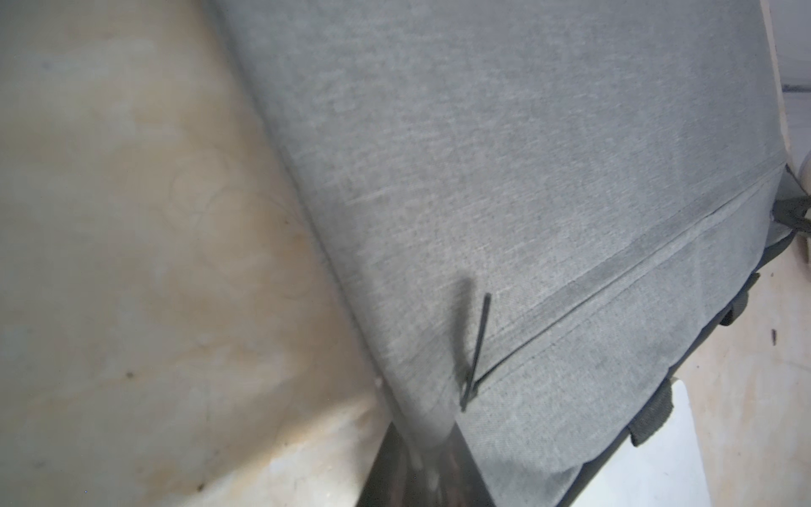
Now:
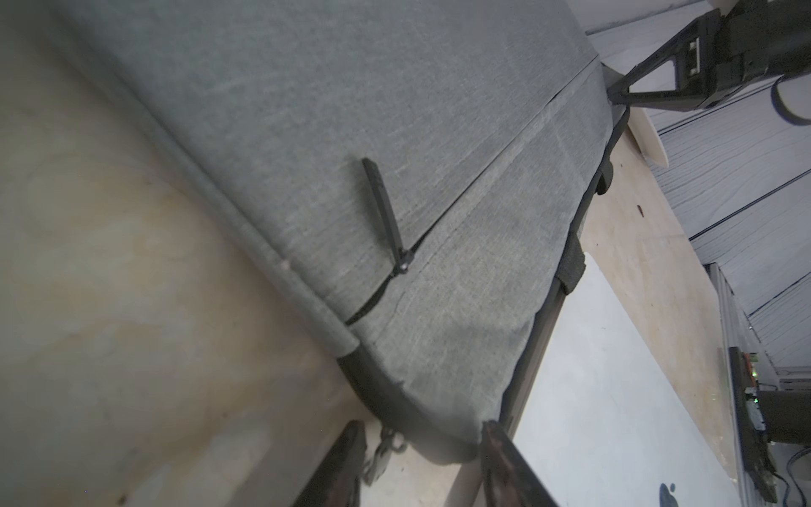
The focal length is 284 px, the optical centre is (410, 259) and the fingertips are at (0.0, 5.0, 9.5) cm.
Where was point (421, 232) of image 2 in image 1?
[496, 361]
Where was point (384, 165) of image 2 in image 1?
[488, 286]
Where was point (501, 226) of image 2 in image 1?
[584, 362]
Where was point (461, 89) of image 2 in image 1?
[606, 196]
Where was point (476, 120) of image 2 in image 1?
[608, 234]
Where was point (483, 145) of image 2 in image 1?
[603, 265]
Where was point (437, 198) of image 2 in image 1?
[527, 324]
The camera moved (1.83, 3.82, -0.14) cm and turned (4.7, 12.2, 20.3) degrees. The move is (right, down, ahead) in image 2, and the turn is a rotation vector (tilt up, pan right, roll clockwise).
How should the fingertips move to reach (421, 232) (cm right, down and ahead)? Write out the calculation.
In image 1: (496, 361)
Lens distortion: small
Corrected for the turn = (496, 361) rotated by (-4.7, -12.2, -20.3) degrees = (469, 356)
Shift in y = 356 - 232 = 124 px
Pixels from centre = 356 - 259 = 97 px
Depth = (focal length * move down - pixels from centre * move ahead) / shift = (284 * 3.82 - 97 * (-0.14)) / 124 = (1084.88 - (-13.58)) / 124 = 1098.46 / 124 = 8.9 cm
Right of the camera = (x - centre x) * depth / focal length = (421 - 410) * 8.9 / 284 = 0.3 cm
Down from the camera = (y - centre y) * depth / focal length = (232 - 259) * 8.9 / 284 = -0.8 cm
Offset = (right, down, depth) - fingertips = (0.3, -0.8, 8.9) - (0.0, 5.0, 9.5) = (0.3, -5.8, -0.6) cm
Is that point where the fingertips would close? no
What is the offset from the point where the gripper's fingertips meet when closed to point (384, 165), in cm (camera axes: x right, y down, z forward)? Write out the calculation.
In image 1: (488, 286)
Lens distortion: small
Corrected for the turn = (488, 286) rotated by (-4.7, -12.2, -20.3) degrees = (436, 290)
Shift in y = 290 - 165 = 125 px
Pixels from centre = 290 - 259 = 31 px
Depth = (focal length * move down - pixels from centre * move ahead) / shift = (284 * 3.82 - 31 * (-0.14)) / 125 = (1084.88 - (-4.34)) / 125 = 1089.22 / 125 = 8.7 cm
Right of the camera: about -0.8 cm
Down from the camera: about -2.7 cm
Offset = (right, down, depth) - fingertips = (-0.8, -2.7, 8.7) - (0.0, 5.0, 9.5) = (-0.8, -7.7, -0.8) cm
Is that point where the fingertips would close? no
